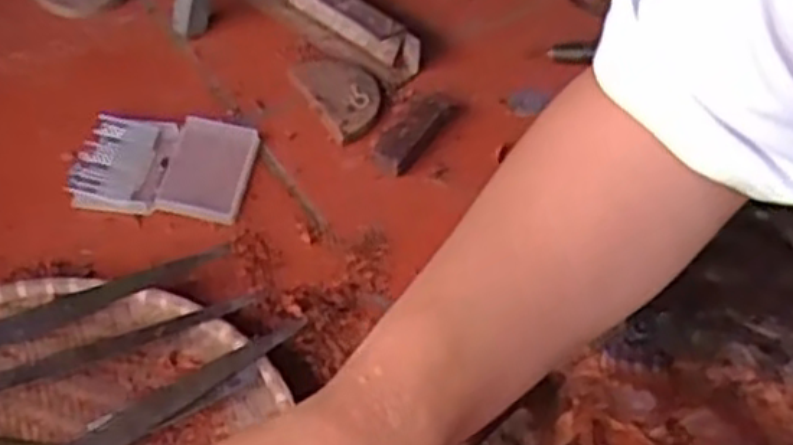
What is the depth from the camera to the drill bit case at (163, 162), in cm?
76.6
